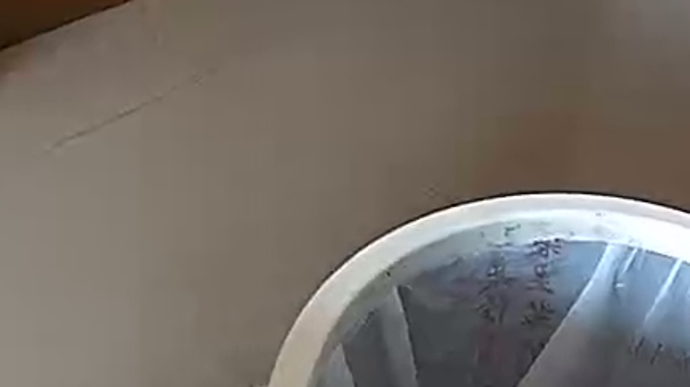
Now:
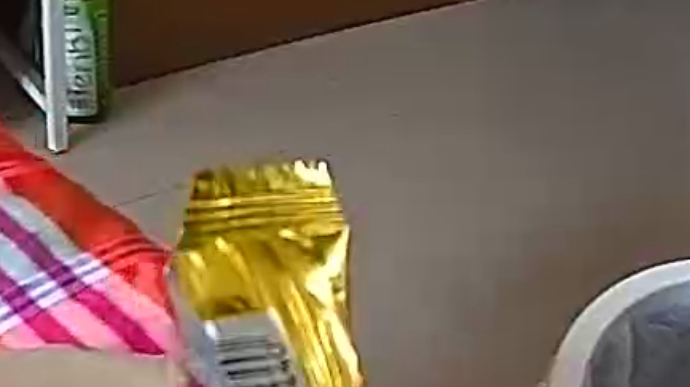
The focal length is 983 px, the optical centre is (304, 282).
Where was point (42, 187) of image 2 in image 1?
out of view
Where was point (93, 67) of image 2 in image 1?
out of view
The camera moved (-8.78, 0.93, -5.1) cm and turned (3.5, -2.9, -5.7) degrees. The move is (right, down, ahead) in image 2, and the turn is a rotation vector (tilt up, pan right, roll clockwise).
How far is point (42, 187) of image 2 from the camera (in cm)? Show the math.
Match in image 1: out of view, so can't triangulate
Estimated depth ≈ 33.1 cm
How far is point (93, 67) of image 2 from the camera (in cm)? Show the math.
Match in image 1: out of view, so can't triangulate
Estimated depth ≈ 119.8 cm
